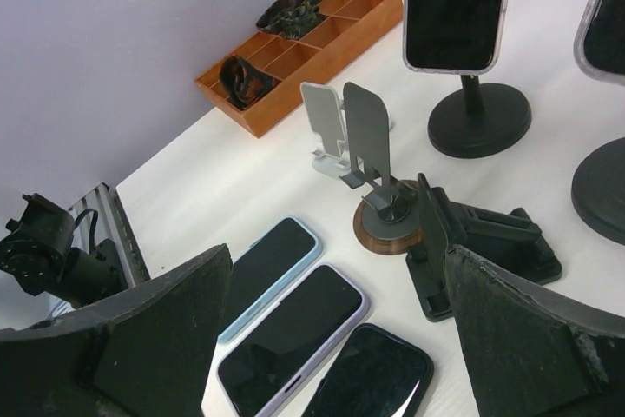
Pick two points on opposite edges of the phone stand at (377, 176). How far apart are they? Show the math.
Physical size ≈ 16.2 cm
Edges: (355, 84), (396, 254)
Size in the image = √((396 − 355)² + (254 − 84)²) = 175 px
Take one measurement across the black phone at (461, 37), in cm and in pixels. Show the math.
Physical size ≈ 7.2 cm
Edges: (404, 37), (499, 37)
Size in the image = 499 − 404 = 95 px
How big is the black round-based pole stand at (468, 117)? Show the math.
Physical size ≈ 10.9 cm
Edges: (435, 108), (524, 133)
Size in the image = √((524 − 435)² + (133 − 108)²) = 92 px
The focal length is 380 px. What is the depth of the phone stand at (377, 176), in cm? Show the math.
Distance from the camera = focal length × physical size ÷ size in the image = 380 × 16.2 ÷ 175 = 35.2 cm
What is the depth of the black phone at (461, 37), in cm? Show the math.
Distance from the camera = focal length × physical size ÷ size in the image = 380 × 7.2 ÷ 95 = 28.8 cm
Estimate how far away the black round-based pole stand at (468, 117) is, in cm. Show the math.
Distance from the camera = focal length × physical size ÷ size in the image = 380 × 10.9 ÷ 92 = 45.0 cm
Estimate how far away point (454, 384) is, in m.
0.274
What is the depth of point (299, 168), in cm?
51.2
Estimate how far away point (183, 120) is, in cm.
78.1
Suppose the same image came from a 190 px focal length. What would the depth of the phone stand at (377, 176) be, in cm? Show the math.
Distance from the camera = focal length × physical size ÷ size in the image = 190 × 16.2 ÷ 175 = 17.6 cm
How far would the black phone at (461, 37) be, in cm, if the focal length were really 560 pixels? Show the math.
Distance from the camera = focal length × physical size ÷ size in the image = 560 × 7.2 ÷ 95 = 42.4 cm
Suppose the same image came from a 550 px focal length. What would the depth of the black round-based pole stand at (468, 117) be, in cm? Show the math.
Distance from the camera = focal length × physical size ÷ size in the image = 550 × 10.9 ÷ 92 = 65.2 cm
